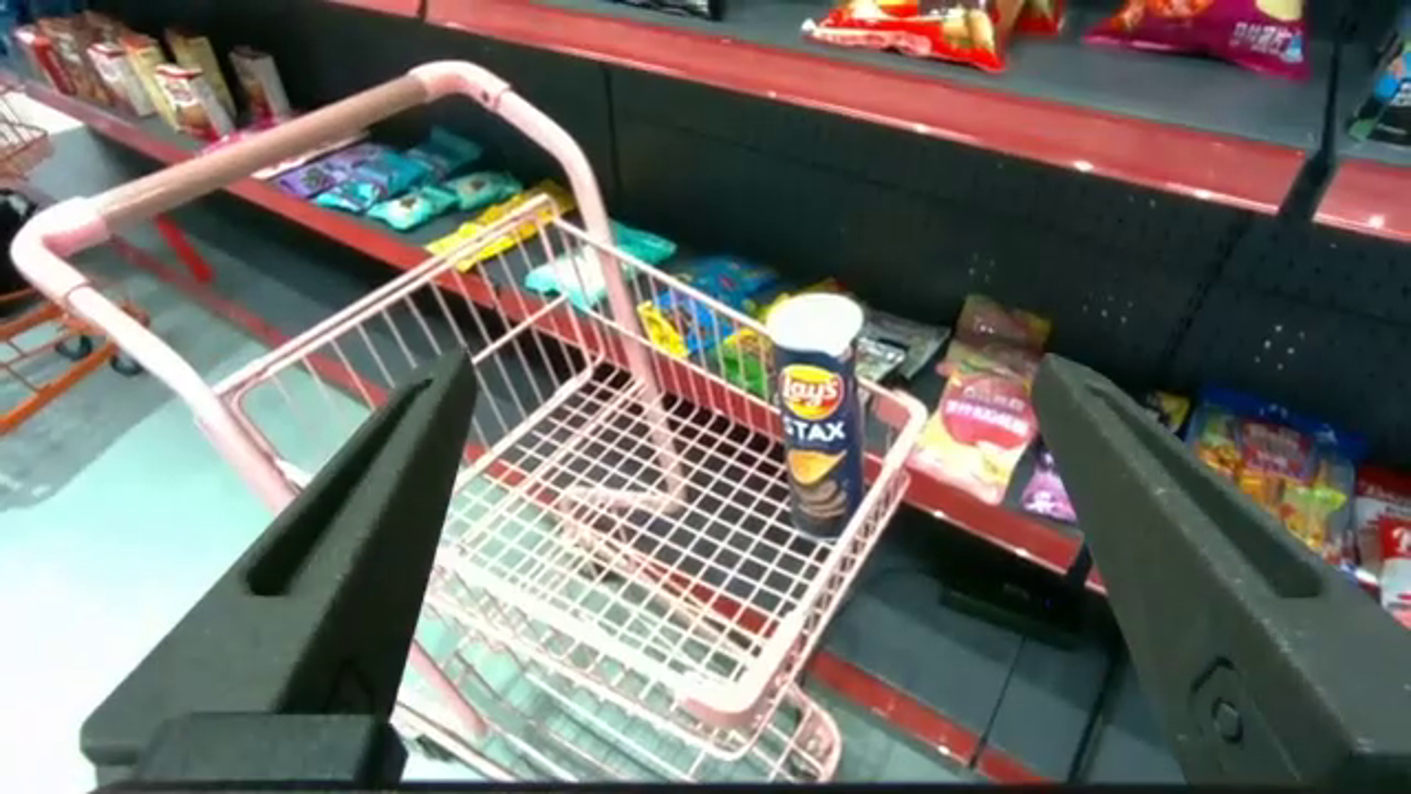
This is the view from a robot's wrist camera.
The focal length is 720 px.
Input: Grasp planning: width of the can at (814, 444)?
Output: ~6.0 centimeters
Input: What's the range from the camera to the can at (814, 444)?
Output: ~55.0 centimeters
